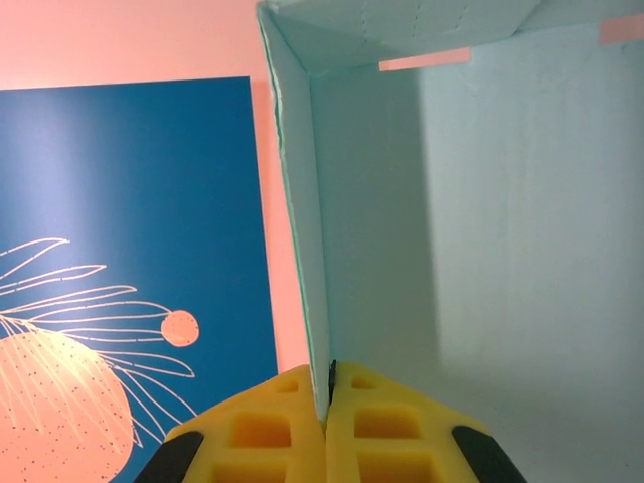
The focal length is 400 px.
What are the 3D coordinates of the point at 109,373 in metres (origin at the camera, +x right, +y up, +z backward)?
(-0.206, -0.128, -0.378)

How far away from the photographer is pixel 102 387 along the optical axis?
1.241 ft

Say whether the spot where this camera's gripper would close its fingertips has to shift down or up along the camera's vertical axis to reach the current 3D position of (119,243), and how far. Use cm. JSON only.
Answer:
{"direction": "up", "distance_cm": 3.3}

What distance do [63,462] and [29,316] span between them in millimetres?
148

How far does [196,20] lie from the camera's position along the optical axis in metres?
0.35

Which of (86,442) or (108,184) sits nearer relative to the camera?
(108,184)

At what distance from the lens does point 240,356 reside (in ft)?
1.27

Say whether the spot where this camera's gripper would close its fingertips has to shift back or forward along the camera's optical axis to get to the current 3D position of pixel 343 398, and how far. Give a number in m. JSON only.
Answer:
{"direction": "back", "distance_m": 0.018}

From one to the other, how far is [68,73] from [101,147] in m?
0.07

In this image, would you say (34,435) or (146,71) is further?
(34,435)

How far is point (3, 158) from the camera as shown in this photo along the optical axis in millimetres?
346

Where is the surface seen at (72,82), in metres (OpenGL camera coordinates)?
(-0.219, 0.139, -0.343)

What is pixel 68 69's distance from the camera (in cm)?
34.2

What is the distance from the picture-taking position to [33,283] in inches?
14.24

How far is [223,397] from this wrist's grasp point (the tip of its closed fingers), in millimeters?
337

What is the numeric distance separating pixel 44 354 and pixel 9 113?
0.22 m

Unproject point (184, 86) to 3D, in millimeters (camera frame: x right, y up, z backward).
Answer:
(-123, 138, -352)

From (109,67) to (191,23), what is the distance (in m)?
0.08

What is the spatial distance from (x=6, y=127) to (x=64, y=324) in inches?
7.22

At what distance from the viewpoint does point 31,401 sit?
0.37 meters

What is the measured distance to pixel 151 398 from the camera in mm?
386

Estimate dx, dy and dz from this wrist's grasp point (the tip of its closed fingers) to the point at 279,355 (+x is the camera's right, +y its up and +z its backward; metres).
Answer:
(-0.044, -0.078, -0.296)

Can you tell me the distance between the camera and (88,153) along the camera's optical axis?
1.155 ft

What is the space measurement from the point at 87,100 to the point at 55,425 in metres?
0.31
